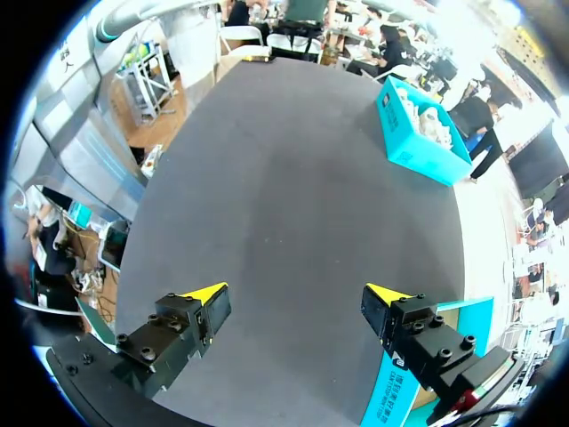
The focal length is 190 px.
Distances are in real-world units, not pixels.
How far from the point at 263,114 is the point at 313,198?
31.6cm

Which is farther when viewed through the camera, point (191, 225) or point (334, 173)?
point (334, 173)

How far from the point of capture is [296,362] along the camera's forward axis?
29.2 centimetres

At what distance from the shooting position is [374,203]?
44.0cm

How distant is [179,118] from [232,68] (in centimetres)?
123.5

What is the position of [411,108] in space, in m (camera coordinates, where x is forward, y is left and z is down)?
(0.477, -0.397, -0.385)

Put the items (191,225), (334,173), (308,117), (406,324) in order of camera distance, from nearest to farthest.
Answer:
1. (406,324)
2. (191,225)
3. (334,173)
4. (308,117)

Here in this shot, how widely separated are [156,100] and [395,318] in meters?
2.419

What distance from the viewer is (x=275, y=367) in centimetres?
28.3

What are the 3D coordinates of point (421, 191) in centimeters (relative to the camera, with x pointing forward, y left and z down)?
(48.5, -38.7, -8.4)

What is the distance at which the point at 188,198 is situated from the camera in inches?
14.89

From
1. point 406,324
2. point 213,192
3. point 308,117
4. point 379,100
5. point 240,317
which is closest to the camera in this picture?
point 406,324

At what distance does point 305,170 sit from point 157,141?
1.672 metres

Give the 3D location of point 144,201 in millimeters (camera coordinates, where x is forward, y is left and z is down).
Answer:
(357, 386, -44)

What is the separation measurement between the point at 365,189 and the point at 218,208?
35.6 centimetres

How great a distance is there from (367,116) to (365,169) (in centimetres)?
26.0

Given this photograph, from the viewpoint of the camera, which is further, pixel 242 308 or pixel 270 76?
pixel 270 76

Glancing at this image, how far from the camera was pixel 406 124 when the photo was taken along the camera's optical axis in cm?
40.5

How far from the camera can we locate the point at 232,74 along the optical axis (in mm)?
583

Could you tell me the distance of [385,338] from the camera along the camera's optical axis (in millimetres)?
73

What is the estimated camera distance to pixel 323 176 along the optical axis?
1.460 ft

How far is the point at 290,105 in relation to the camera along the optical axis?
531mm

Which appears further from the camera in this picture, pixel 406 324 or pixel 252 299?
pixel 252 299
